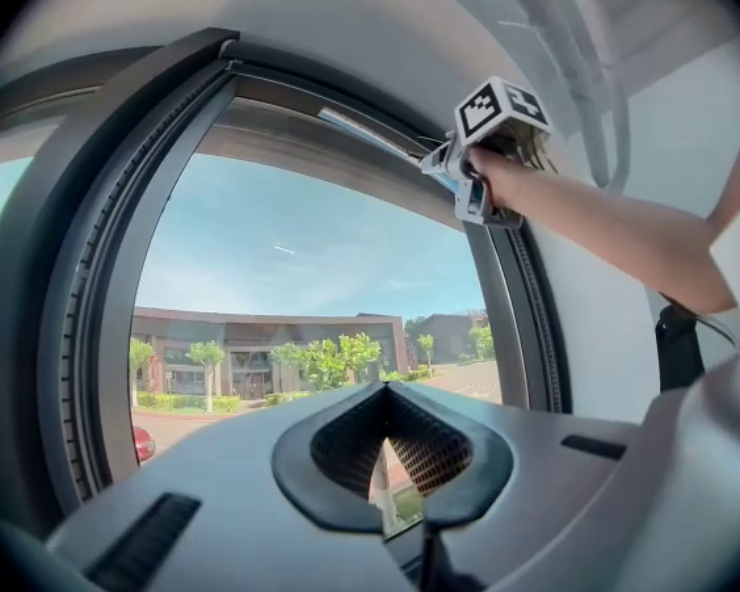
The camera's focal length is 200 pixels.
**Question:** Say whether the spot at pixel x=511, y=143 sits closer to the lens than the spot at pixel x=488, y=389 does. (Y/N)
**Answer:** Y.

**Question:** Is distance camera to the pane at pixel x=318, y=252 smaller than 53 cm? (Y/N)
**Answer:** Y.

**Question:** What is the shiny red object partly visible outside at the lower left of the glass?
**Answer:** It appears to be part of a red car.

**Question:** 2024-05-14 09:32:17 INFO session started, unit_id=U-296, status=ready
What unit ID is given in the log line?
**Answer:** The unit ID is U-296.

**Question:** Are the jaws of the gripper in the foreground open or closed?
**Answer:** The gripper's jaws look closed, with their tips meeting.

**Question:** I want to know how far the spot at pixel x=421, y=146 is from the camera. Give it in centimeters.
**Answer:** 36.1

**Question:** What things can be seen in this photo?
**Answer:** There is a large window, a gripper in the foreground, an arm with a hand-held device bearing black-and-white markers, and trees, a building and part of a red car outside.

